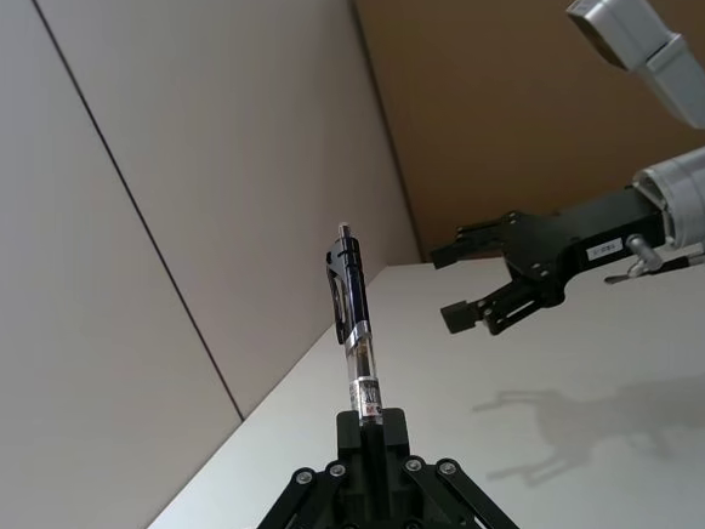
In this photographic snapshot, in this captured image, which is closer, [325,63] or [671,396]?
[671,396]

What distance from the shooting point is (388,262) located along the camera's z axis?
95.1 centimetres

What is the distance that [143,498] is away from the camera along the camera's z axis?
484mm

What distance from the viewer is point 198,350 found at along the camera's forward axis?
55.8 centimetres

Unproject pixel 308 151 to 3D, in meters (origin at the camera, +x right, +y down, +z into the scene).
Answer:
(-0.069, -0.178, 0.749)

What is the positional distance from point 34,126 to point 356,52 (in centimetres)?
60.0

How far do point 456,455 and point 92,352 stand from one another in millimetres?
361

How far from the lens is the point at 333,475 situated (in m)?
0.145

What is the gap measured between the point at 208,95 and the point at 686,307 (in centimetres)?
64.1

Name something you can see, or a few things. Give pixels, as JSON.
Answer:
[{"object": "pen", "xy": [357, 333]}]

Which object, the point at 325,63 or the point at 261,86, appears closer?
the point at 261,86

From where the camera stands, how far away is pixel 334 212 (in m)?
0.800

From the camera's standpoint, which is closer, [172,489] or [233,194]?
[172,489]

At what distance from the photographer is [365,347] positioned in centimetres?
17.7

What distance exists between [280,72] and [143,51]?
0.741 feet

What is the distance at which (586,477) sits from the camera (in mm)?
396

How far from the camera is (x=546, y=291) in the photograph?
1.004 feet

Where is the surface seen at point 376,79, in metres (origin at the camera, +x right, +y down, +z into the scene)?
(0.045, -0.343, 0.883)
